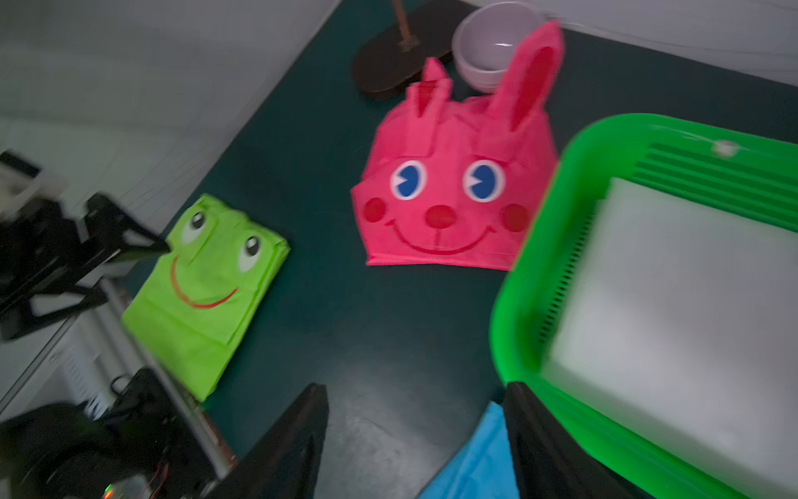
1. In the wrist-mounted camera's picture, how far above or below the tool's aim does the bright green perforated basket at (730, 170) appear, in centimeters?
up: 3.6
2. For alignment with the bright green perforated basket, what lateral step should the arm take, in centimeters?
right: 26.9
3. Along the tool's pointing axis, how far past the tip is the bright green perforated basket, in centimeters?
17.6
